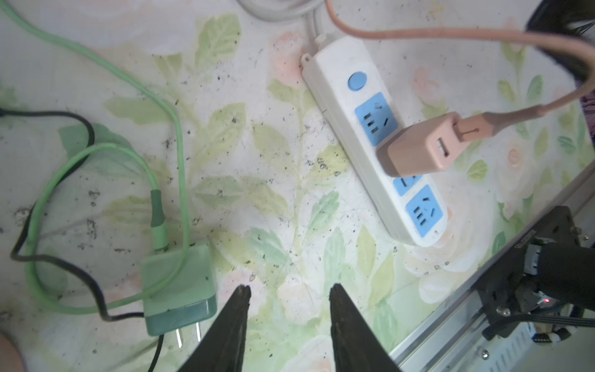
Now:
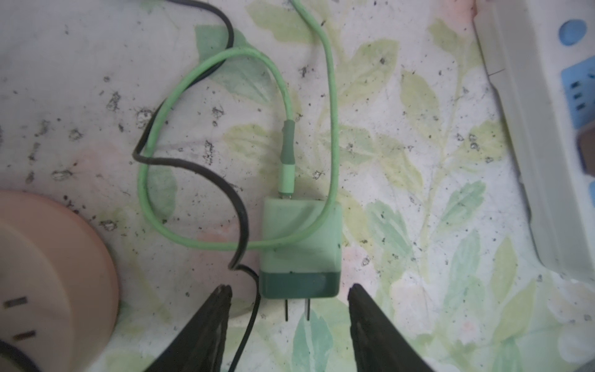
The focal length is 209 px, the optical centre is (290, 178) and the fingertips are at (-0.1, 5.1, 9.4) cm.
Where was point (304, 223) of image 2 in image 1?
[174, 269]
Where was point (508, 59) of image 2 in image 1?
[325, 103]
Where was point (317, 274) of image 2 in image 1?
[192, 304]
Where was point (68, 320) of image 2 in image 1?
out of view
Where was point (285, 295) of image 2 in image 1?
[168, 329]
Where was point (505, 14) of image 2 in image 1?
[314, 73]
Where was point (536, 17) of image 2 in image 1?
[329, 76]
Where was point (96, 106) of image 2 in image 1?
out of view
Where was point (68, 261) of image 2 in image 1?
out of view
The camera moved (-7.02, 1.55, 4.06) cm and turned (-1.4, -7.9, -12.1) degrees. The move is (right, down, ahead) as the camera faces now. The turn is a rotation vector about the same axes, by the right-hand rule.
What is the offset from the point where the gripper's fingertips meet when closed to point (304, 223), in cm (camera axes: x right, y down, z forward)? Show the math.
Same point in image 1: (174, 269)
Lens distortion: small
Without the rotation = (174, 269) rotated by (1.4, 7.9, 12.1) degrees = (196, 236)
Disparity in x = 196 − 304 = -108 px
Pixels from centre = 196 − 290 = -94 px
Depth = (focal length × move right − pixels from centre × move ahead) / disparity = (209 × (-7.02) − (-94) × 4.06) / (-108) = (-1467.18 − (-381.64)) / (-108) = -1085.54 / (-108) = 10.1 cm
Right of the camera ≈ 0.7 cm
Down from the camera ≈ 2.0 cm
Offset = (right, down, depth) − fingertips = (0.7, 2.0, 10.1) − (-0.1, 5.1, 9.4) = (0.8, -3.1, 0.7) cm
Between the fingers? no
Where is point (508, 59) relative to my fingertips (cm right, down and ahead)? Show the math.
Same point in image 1: (325, 103)
Lens distortion: small
Without the rotation = (325, 103) rotated by (1.4, 7.9, 12.1) degrees = (372, 107)
Disparity in x = 372 − 508 = -136 px
Pixels from centre = 372 − 290 = 82 px
Depth = (focal length × move right − pixels from centre × move ahead) / disparity = (209 × (-7.02) − 82 × 4.06) / (-136) = (-1467.18 − 332.92) / (-136) = -1800.1 / (-136) = 13.2 cm
Right of the camera ≈ 13.8 cm
Down from the camera ≈ -7.0 cm
Offset = (right, down, depth) − fingertips = (13.8, -7.0, 13.2) − (-0.1, 5.1, 9.4) = (13.9, -12.1, 3.8) cm
Between the fingers? no
